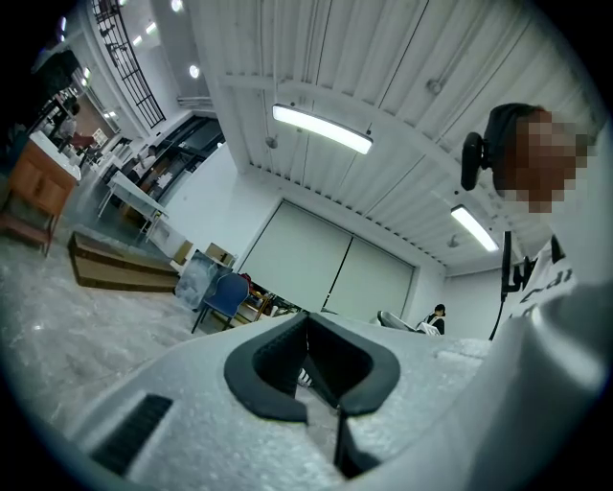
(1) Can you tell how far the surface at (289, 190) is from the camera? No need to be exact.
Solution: The depth is 2.9 metres.
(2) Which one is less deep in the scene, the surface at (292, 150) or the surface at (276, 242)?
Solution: the surface at (292, 150)
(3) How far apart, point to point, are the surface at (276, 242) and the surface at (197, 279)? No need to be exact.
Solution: They're about 1.5 metres apart.
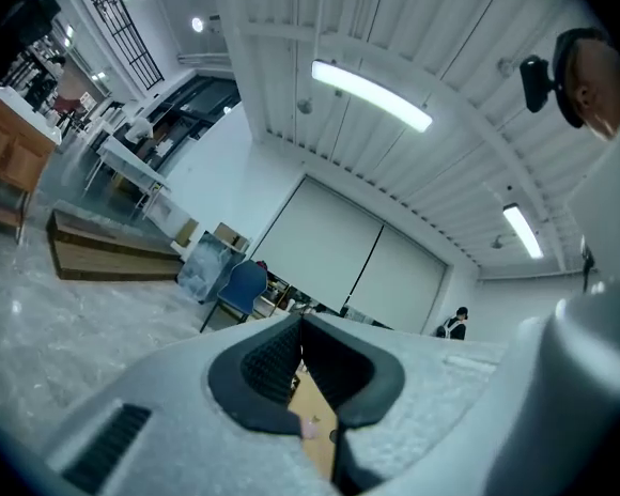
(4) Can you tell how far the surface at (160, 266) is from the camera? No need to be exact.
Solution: The depth is 1.5 metres.
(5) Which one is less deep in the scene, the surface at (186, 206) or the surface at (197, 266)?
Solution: the surface at (197, 266)
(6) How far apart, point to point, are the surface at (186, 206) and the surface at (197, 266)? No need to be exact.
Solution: They're about 1.4 metres apart.
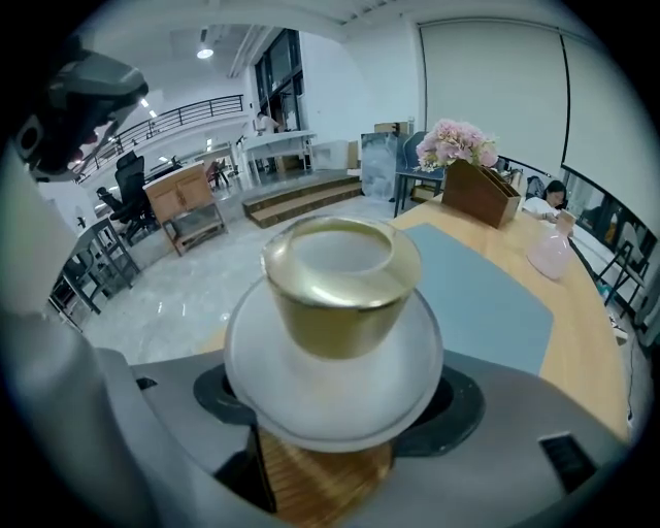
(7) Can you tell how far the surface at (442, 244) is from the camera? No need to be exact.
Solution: The depth is 0.2 metres.
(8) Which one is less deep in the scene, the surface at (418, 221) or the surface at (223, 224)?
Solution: the surface at (418, 221)
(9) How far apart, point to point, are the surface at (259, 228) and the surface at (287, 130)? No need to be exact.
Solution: They're about 4.3 metres apart.
